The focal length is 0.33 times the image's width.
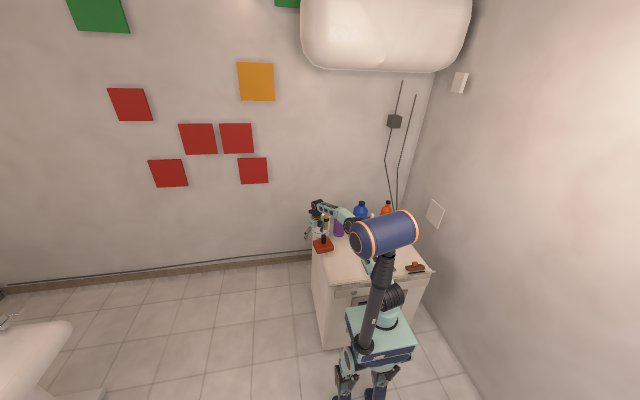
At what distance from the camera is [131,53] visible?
1.553m

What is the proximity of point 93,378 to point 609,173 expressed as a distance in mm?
3379

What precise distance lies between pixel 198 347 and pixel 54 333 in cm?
98.1

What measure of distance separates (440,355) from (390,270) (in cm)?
186.6

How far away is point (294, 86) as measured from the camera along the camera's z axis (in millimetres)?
1845

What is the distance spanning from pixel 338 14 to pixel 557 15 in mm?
1096

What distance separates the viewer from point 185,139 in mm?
1869

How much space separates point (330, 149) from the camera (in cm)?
218.0

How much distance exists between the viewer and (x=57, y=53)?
4.869 ft

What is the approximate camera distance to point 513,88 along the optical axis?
1375 mm

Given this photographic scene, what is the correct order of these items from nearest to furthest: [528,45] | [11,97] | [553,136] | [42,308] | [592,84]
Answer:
[592,84] → [553,136] → [528,45] → [11,97] → [42,308]

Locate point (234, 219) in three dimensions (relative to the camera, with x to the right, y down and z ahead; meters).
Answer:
(-0.870, 0.198, 2.375)

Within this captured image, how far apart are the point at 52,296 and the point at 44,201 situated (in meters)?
1.084

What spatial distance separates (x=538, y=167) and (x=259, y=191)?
2.039m

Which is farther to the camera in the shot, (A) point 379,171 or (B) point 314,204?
(A) point 379,171

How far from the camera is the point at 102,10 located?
1.405 m

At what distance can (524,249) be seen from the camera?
1.375 m

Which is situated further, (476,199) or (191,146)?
(191,146)

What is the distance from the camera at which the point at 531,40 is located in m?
1.266

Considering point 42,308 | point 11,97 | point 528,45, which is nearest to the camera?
point 528,45

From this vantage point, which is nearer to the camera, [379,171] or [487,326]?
[487,326]

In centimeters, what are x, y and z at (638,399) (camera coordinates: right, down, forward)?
(131.8, 82.5, 96.5)

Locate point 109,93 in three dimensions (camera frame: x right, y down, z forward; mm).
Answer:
(-1462, -740, 1621)
